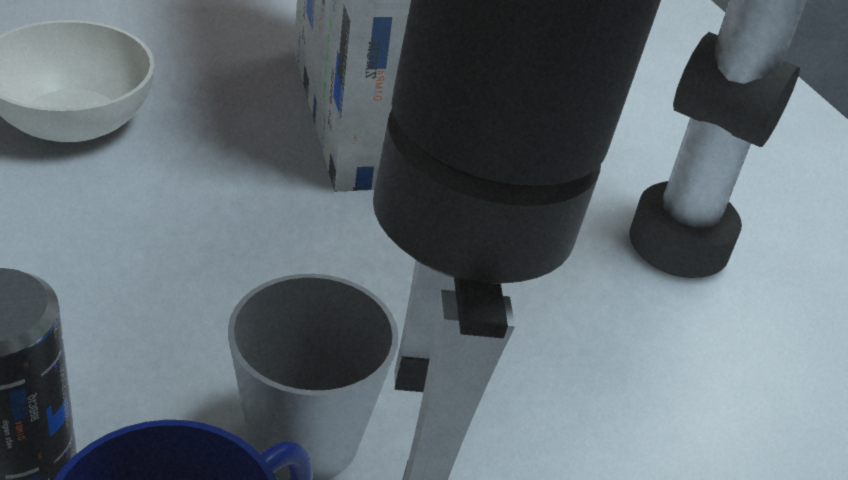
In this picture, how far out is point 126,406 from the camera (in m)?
0.583

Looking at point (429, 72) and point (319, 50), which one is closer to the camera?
point (429, 72)

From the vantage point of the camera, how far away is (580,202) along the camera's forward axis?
1.014ft

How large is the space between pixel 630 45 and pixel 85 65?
60.7cm

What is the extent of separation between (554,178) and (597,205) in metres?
0.491

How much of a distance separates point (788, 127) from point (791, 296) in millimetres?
217

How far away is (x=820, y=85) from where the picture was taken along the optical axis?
175.3cm

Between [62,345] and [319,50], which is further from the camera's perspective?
[319,50]

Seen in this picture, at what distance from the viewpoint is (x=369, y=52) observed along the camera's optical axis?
68.1 centimetres

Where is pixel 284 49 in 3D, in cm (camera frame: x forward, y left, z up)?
(88.3, 11.4, 15.5)

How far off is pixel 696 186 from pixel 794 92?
29.9 centimetres

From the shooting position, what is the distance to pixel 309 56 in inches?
31.94

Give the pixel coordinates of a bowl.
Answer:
(72, 79)

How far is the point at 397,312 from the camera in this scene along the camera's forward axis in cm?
66.6

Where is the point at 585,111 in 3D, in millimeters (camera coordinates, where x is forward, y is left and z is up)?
(281, -42, 33)

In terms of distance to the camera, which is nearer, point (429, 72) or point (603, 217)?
point (429, 72)

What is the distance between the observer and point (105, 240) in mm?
681

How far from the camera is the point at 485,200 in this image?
29.5cm
